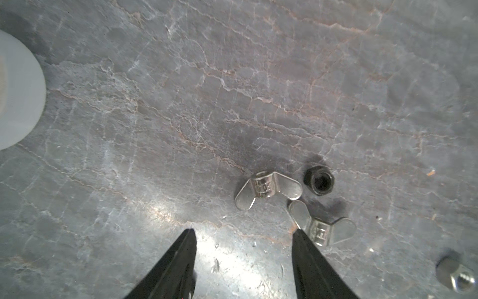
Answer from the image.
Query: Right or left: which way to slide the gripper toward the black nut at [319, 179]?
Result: Right
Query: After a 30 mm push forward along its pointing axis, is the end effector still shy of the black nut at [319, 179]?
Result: Yes
